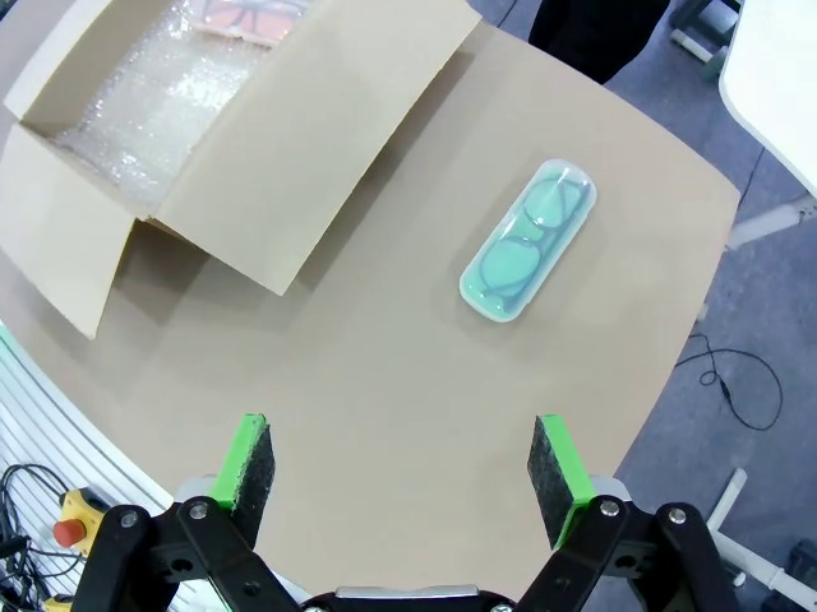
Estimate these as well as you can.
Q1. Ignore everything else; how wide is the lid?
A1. The width of the lid is 0.062 m.

